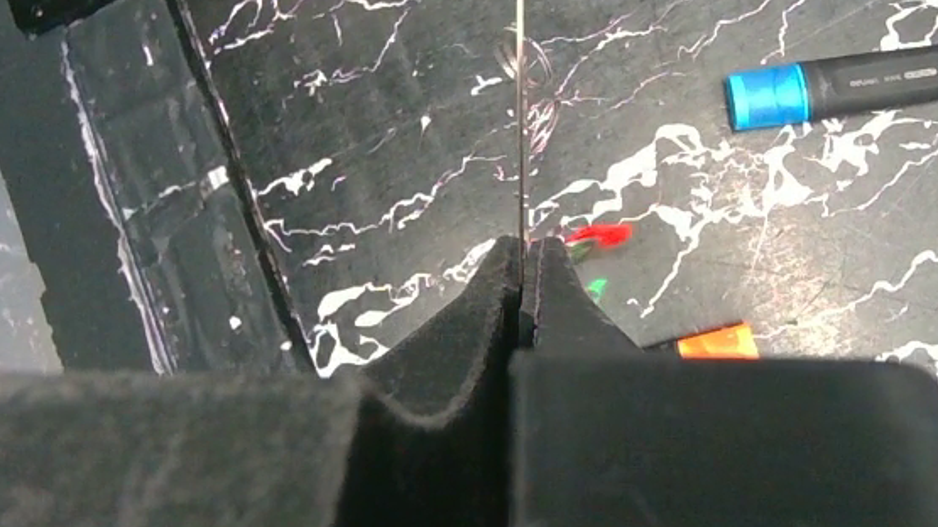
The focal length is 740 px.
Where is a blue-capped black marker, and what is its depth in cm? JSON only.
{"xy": [830, 88], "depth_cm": 32.2}
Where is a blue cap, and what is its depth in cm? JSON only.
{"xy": [766, 90], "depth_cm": 32.6}
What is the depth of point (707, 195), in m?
0.34
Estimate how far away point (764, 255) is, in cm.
33.4
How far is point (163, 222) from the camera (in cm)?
37.5
